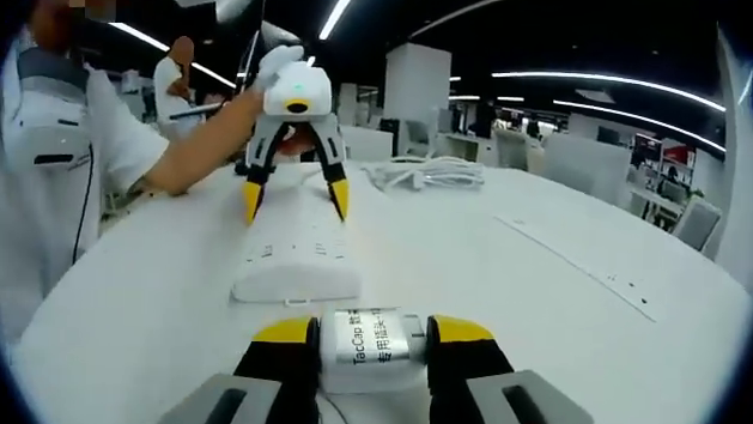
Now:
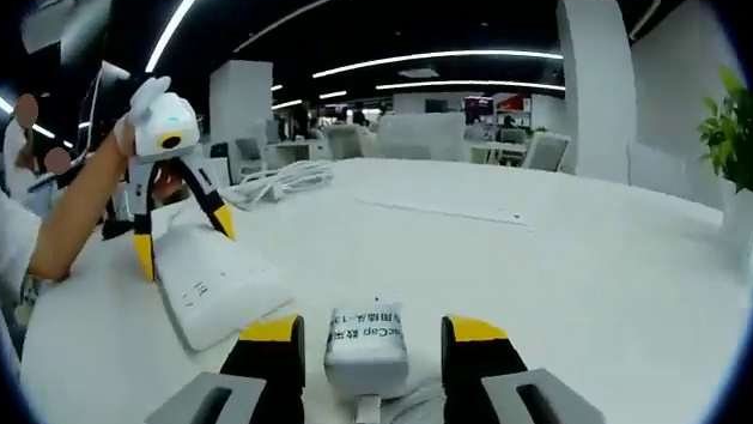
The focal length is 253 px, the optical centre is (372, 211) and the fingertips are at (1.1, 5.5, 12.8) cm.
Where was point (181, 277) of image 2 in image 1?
[263, 233]
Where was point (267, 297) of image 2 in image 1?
[316, 283]
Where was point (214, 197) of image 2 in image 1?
[337, 169]
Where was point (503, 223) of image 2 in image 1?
[624, 301]
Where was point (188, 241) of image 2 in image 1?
[294, 202]
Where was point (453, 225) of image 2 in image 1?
[573, 282]
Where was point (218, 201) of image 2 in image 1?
[340, 174]
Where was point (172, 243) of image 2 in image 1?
[280, 200]
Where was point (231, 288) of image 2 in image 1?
[290, 261]
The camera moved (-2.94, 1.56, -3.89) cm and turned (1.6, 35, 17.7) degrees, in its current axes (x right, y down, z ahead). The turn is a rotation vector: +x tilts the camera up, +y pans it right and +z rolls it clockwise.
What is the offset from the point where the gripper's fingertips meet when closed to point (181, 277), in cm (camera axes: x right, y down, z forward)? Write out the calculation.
Same point in image 1: (263, 233)
Lens distortion: too large to triangulate
Depth: about 15.5 cm
Right of the camera: about -15.3 cm
Down from the camera: about 5.3 cm
From the fingertips = (right, down, depth) - fingertips = (-15.3, 5.3, 15.5) - (1.1, 5.5, 12.8) = (-16.4, -0.2, 2.7) cm
Would the fingertips close on that exact spot? no
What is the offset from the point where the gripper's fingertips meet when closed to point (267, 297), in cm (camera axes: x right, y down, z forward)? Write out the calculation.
Same point in image 1: (316, 283)
Lens distortion: too large to triangulate
Depth: about 16.3 cm
Right of the camera: about -7.5 cm
Down from the camera: about 6.2 cm
From the fingertips = (right, down, depth) - fingertips = (-7.5, 6.2, 16.3) - (1.1, 5.5, 12.8) = (-8.6, 0.7, 3.5) cm
Would the fingertips close on that exact spot? no
